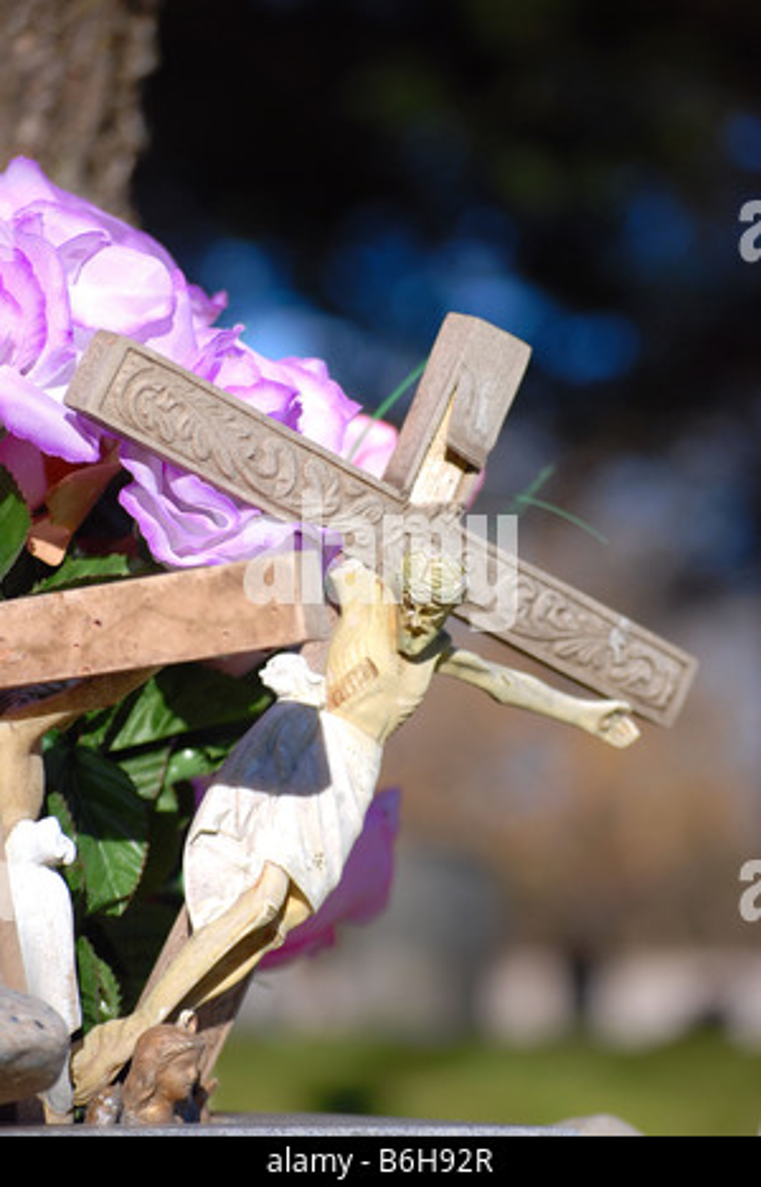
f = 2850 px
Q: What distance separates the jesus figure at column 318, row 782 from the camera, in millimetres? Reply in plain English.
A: The distance from the camera to the jesus figure at column 318, row 782 is 905 millimetres.
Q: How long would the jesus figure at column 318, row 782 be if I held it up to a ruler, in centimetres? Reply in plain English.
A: Based on the photo, the length of the jesus figure at column 318, row 782 is estimated at 20.4 centimetres.
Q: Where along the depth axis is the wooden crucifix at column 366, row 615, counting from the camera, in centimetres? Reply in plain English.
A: The wooden crucifix at column 366, row 615 has a depth from the camera of 91.2 centimetres.
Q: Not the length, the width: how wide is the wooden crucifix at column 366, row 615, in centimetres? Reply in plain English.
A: The span of the wooden crucifix at column 366, row 615 from edge to edge is 22.4 centimetres.
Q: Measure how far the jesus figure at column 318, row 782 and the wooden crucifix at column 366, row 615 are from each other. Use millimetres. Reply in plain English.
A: The jesus figure at column 318, row 782 and the wooden crucifix at column 366, row 615 sit about 56 millimetres from each other.
